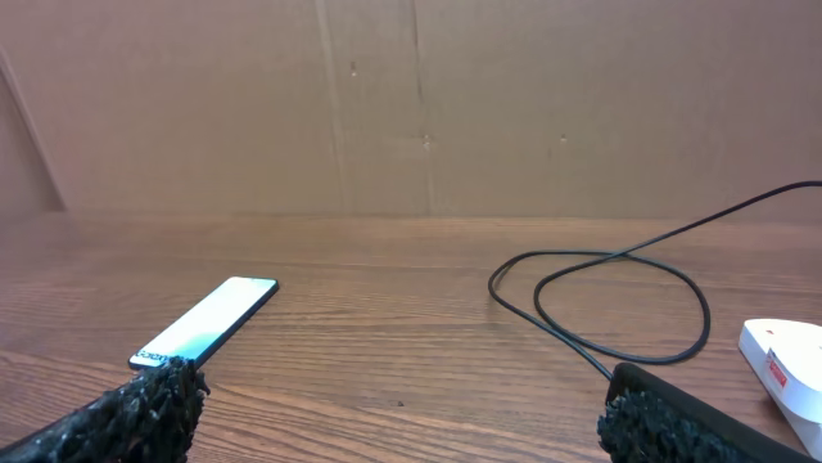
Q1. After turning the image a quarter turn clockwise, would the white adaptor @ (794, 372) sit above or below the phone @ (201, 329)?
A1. below

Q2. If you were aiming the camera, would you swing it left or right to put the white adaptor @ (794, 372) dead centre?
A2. right

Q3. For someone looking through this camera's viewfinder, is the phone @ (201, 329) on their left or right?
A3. left

